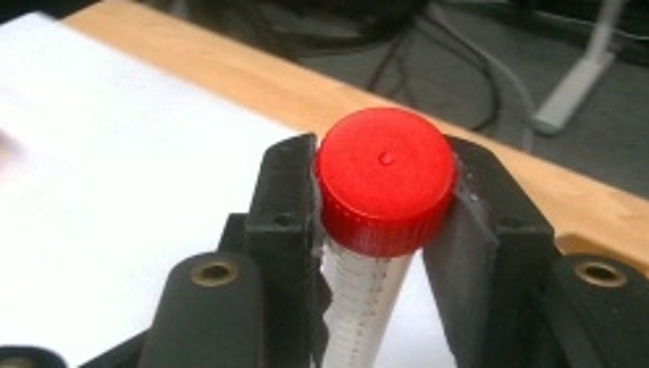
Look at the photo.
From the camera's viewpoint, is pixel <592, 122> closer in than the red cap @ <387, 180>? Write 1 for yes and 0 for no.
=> 0
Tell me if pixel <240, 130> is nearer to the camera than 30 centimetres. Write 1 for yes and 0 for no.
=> 0
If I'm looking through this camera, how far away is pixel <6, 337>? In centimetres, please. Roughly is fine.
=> 30 centimetres
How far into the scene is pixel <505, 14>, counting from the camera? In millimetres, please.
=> 1840 millimetres
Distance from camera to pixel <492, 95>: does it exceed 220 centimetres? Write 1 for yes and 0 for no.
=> 0
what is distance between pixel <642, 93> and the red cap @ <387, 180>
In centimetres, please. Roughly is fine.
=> 170 centimetres
